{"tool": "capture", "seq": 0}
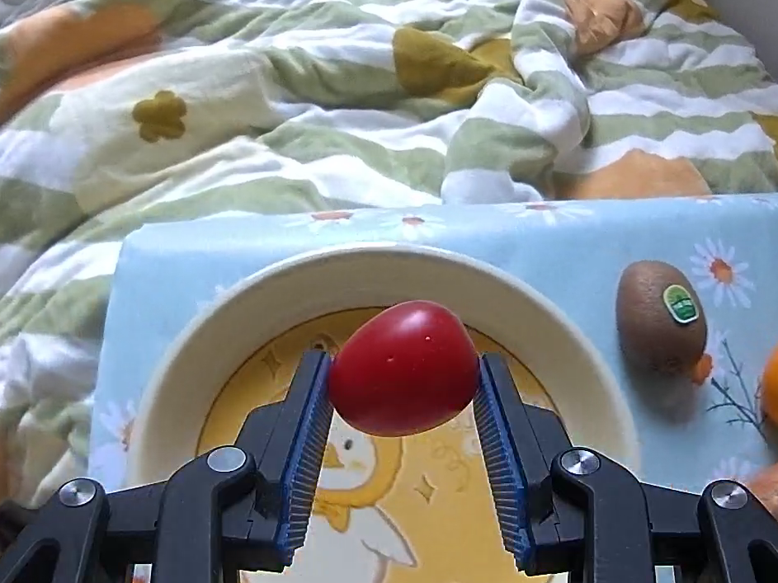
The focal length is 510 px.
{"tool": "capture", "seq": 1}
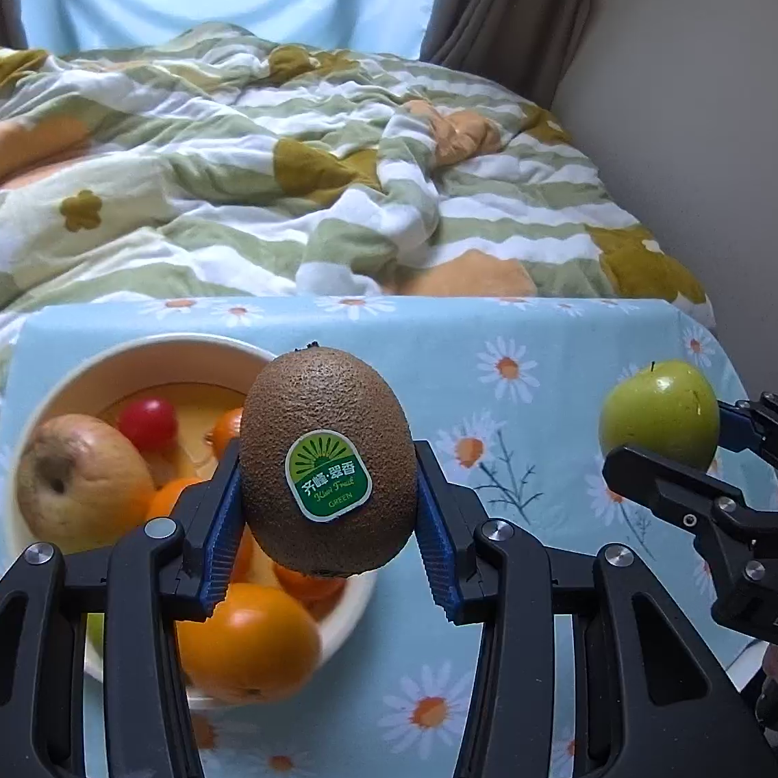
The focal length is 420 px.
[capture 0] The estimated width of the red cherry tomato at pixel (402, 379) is 1.3 inches.
